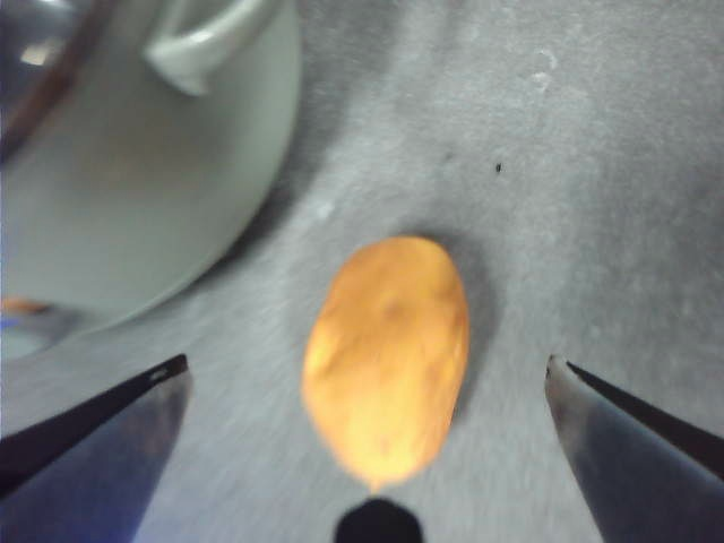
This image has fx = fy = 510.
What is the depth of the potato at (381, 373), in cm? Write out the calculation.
True size ≈ 9.1 cm
Edges: (353, 474), (419, 238)
Apparent size = sqrt((419 - 353)^2 + (474 - 238)^2) = 245 px
Distance = focal length * true size / apparent size = 510 * 9.1 / 245 = 18.9 cm
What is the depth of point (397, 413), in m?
0.174
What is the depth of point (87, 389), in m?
0.267
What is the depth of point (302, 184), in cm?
26.3
